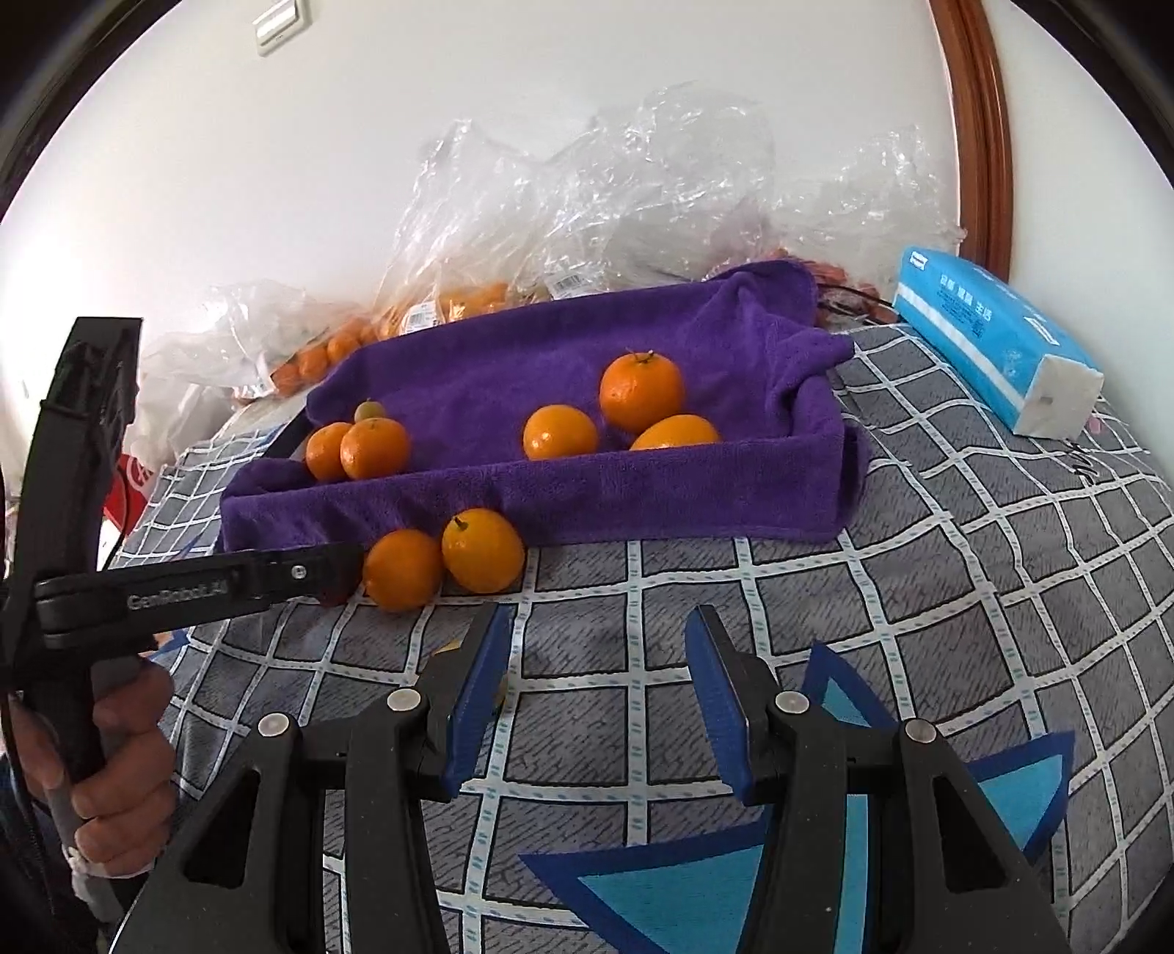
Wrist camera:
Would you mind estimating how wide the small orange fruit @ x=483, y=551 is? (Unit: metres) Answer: 0.029 metres
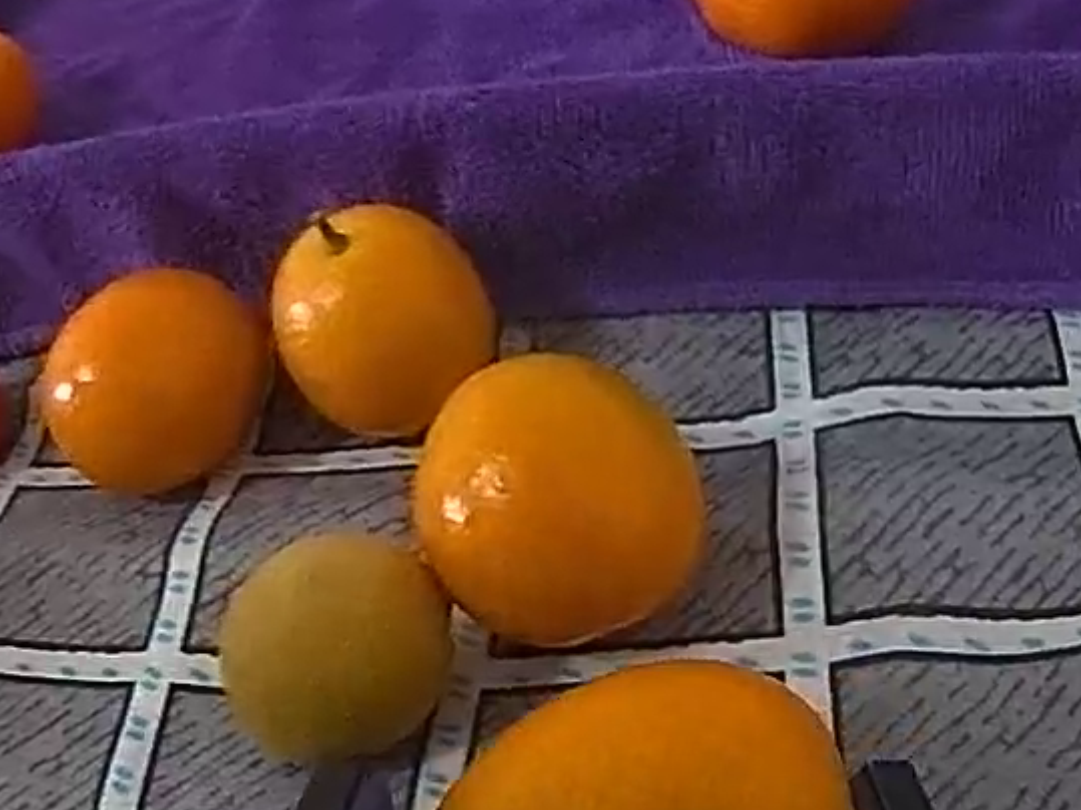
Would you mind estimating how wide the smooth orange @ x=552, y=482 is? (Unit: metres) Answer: 0.031 metres
